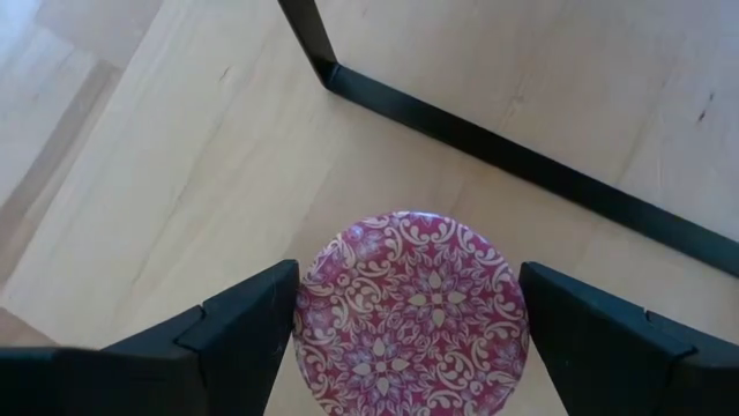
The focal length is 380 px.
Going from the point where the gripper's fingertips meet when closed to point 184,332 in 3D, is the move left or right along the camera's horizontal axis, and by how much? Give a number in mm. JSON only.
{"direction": "left", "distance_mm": 42}

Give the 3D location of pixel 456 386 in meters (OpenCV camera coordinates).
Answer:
(0.020, 0.043, 0.091)

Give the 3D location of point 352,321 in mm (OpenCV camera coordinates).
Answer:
(-5, 28, 94)

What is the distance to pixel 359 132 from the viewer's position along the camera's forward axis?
0.142 meters

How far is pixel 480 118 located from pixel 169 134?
0.122 m

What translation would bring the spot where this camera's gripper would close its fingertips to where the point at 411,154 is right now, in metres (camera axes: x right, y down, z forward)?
(0.004, -0.040, 0.030)

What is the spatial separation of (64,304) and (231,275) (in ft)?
0.233

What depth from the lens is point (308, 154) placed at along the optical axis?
143mm

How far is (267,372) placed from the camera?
84 mm

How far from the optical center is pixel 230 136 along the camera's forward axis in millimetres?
146

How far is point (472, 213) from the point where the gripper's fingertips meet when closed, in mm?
42

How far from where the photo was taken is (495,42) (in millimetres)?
139

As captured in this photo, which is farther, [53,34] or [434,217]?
[53,34]

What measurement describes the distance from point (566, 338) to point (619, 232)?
0.070 metres

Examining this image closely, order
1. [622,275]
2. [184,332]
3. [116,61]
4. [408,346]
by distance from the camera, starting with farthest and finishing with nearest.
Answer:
[116,61] → [622,275] → [408,346] → [184,332]

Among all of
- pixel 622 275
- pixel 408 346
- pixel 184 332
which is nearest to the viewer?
pixel 184 332

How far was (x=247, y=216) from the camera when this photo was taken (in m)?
0.144

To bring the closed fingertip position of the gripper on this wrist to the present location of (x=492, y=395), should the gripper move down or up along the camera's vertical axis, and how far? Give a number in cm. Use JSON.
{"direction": "down", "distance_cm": 2.6}

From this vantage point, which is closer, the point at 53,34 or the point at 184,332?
the point at 184,332

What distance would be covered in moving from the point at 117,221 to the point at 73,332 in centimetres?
4.7

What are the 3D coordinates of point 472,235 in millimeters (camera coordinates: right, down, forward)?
(25, 6, 92)

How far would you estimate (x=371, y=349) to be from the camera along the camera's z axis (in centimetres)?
9.3

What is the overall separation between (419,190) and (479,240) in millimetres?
50

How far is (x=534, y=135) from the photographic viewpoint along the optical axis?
0.448 ft

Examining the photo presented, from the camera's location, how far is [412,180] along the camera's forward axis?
0.456ft

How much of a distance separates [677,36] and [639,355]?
13.0cm
